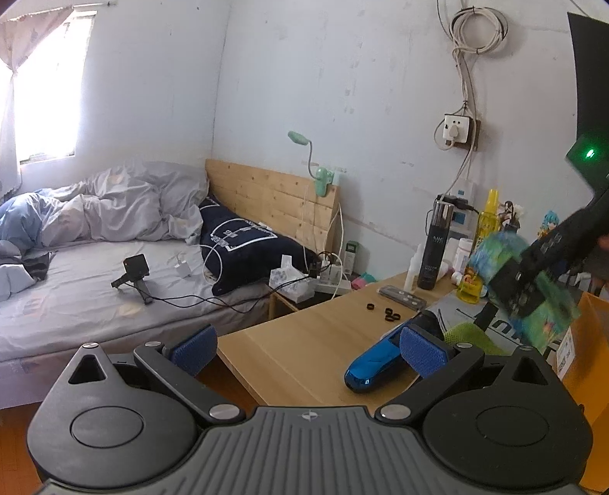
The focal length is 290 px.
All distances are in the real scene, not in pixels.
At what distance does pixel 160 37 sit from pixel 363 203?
79.48 inches

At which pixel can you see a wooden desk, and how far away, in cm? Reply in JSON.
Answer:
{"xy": [303, 350], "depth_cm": 33.5}

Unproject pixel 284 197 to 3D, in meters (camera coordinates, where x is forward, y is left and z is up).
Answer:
(1.415, 0.098, 0.248)

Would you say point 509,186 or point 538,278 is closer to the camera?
point 538,278

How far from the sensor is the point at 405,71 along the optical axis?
869 millimetres

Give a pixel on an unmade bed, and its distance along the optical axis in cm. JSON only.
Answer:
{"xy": [91, 273], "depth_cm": 104.3}

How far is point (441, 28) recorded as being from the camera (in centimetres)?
71.0

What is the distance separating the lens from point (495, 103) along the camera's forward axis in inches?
25.89

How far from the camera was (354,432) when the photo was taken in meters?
0.05

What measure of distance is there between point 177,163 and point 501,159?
2100 millimetres

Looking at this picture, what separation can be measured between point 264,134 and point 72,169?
1.43 m

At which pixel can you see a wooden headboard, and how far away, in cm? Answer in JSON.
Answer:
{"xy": [264, 196], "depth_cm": 154.7}

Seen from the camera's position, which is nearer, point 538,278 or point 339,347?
point 538,278

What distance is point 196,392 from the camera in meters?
0.06

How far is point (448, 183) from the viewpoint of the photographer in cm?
84.0

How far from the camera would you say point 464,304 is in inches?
18.69

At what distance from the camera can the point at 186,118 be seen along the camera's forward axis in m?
1.96

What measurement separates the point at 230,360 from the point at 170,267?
1.04 metres

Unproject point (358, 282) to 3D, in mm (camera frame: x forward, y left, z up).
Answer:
(1077, -203, -133)

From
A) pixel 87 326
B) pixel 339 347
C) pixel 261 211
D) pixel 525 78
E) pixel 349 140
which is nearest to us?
pixel 339 347
